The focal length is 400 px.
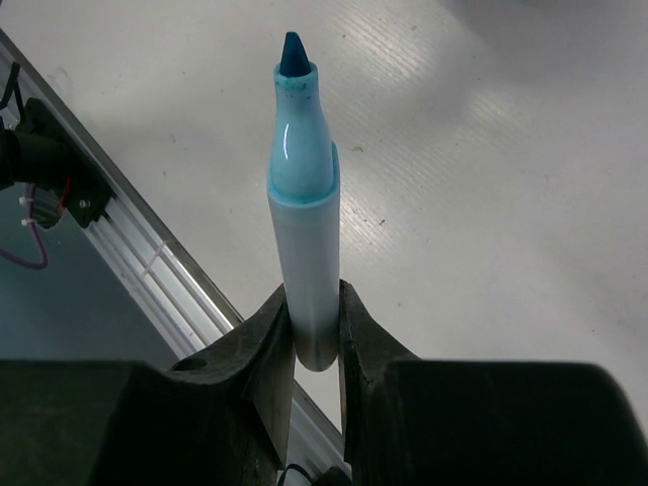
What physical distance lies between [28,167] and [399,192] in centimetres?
44.0

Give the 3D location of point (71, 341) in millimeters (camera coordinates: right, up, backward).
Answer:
(-366, -142, -554)

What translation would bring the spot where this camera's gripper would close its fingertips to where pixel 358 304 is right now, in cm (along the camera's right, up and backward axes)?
(1.3, 0.0, 3.3)

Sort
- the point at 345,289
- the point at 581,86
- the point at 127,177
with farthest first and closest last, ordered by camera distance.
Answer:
1. the point at 127,177
2. the point at 581,86
3. the point at 345,289

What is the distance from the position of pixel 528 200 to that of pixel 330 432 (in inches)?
11.10

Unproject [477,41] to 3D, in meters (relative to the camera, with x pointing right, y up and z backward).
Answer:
(0.115, 0.158, -0.311)

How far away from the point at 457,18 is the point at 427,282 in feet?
0.710

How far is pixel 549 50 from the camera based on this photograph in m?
0.291

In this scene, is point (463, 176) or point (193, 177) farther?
point (193, 177)

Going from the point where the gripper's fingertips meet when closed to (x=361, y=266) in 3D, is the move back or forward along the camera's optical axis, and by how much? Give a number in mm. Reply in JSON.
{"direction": "forward", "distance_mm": 216}

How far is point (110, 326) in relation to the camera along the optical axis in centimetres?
51.6

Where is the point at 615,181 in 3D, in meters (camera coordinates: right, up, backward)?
(0.202, 0.042, -0.280)

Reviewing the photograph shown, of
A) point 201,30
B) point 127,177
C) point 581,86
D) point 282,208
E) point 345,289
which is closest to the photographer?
point 282,208

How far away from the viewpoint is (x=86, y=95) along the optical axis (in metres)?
0.509

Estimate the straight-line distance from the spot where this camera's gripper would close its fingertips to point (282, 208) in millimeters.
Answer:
73

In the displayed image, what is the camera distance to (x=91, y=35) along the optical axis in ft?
1.632

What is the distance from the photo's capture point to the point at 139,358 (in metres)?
0.499

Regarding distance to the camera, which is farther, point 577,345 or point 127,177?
point 127,177

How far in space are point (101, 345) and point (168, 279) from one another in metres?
0.162

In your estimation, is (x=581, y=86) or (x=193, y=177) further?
(x=193, y=177)

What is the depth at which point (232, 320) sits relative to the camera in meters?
0.429

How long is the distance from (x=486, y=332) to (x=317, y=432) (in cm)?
19.8

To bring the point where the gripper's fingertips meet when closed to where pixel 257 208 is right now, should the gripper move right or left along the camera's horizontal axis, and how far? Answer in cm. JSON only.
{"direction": "left", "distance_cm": 7.0}

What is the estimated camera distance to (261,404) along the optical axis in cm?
7.0

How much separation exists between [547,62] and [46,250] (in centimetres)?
64.6

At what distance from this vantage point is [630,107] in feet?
0.897

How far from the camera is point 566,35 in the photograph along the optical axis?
28.6 cm
